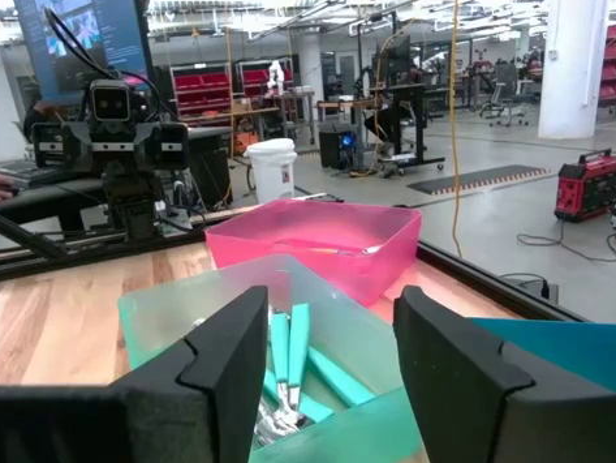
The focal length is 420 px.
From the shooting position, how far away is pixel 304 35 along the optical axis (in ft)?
17.506

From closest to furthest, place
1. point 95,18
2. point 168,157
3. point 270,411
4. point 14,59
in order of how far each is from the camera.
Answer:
point 270,411 < point 168,157 < point 95,18 < point 14,59

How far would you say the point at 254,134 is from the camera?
5.331 metres

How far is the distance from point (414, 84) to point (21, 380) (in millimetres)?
4598

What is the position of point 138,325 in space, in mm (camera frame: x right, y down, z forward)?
(-171, 95, 414)

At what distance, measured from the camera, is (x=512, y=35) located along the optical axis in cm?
567.1

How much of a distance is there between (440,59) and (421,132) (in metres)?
1.212

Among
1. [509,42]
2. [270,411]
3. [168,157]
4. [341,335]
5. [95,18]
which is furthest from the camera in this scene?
[509,42]

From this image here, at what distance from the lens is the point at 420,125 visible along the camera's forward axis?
14.988ft

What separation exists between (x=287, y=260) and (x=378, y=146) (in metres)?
4.809

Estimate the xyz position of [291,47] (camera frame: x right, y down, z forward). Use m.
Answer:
(-0.220, -2.336, 5.352)

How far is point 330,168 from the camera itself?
5.362m

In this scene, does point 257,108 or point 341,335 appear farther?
point 257,108

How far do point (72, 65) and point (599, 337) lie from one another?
1437 millimetres

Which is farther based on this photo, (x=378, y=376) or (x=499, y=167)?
(x=499, y=167)

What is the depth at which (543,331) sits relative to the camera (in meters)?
0.324

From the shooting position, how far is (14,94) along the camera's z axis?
14.822ft

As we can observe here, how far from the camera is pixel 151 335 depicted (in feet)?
1.404

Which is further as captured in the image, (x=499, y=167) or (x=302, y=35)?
(x=302, y=35)

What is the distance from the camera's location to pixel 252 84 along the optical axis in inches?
206.88

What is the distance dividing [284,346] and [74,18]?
1.232 metres

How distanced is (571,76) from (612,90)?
1.382m

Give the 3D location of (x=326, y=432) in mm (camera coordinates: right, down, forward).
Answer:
(10, 116, 242)
